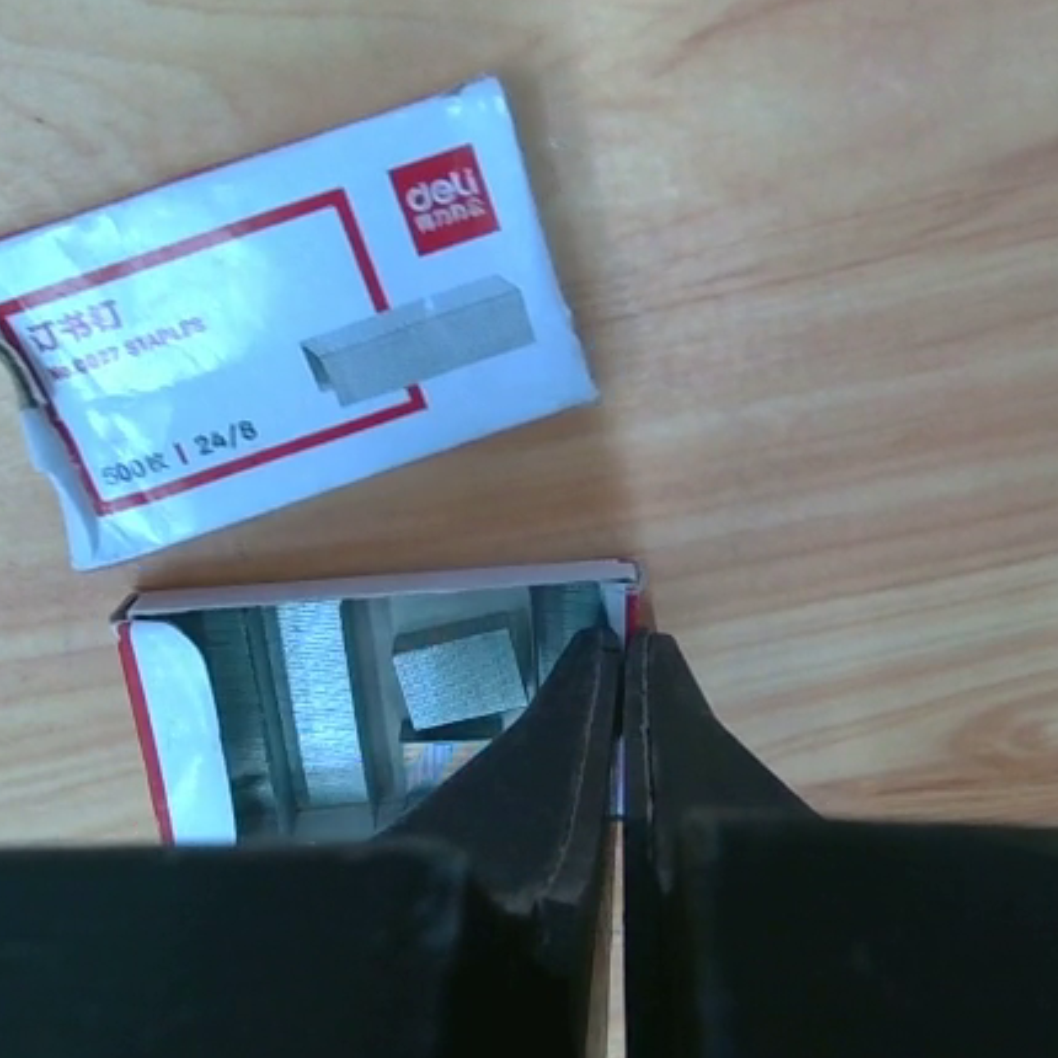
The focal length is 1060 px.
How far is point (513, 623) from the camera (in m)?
0.146
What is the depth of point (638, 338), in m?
0.139
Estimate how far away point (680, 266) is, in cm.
13.7
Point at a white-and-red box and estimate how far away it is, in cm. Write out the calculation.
Position in the image: (264, 330)
Edges: (22, 411), (544, 241)
Apparent size = √((544 − 22)² + (411 − 241)²) = 549 px
Real size ≈ 6.3 cm
Distance from the camera = focal length × real size / apparent size = 1060 × 6.3 / 549 = 12.2 cm
